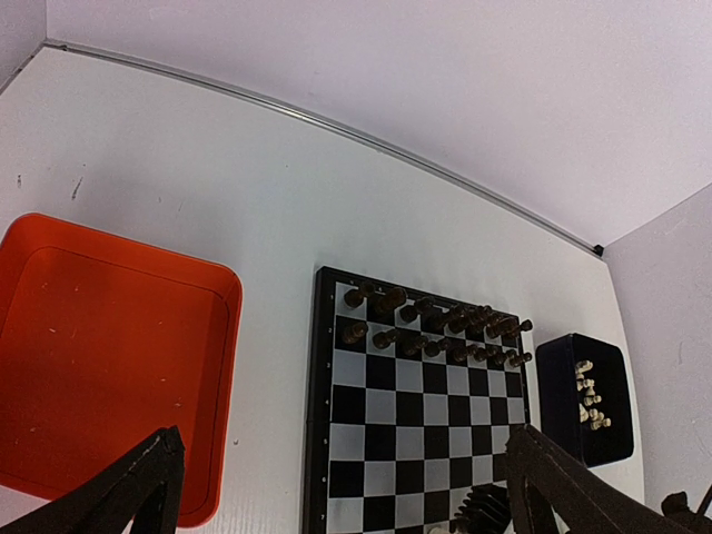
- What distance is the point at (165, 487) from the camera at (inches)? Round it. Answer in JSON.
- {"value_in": 3}
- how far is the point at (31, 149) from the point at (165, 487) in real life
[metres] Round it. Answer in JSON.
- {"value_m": 0.36}
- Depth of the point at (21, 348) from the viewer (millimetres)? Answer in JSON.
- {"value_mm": 207}
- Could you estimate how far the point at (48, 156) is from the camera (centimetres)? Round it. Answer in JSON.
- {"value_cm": 28}
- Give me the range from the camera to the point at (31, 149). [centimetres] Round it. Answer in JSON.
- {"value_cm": 27}
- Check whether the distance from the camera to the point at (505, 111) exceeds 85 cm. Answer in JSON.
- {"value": false}
